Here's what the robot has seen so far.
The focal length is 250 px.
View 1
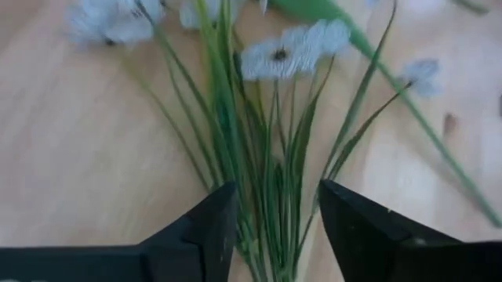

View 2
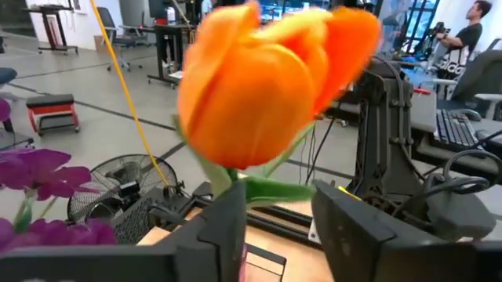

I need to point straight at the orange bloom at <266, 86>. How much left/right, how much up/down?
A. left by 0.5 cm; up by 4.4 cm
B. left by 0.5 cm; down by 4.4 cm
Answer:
A. left by 0.5 cm; up by 4.4 cm
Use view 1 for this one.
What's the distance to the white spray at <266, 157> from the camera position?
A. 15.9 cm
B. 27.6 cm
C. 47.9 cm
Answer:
A. 15.9 cm
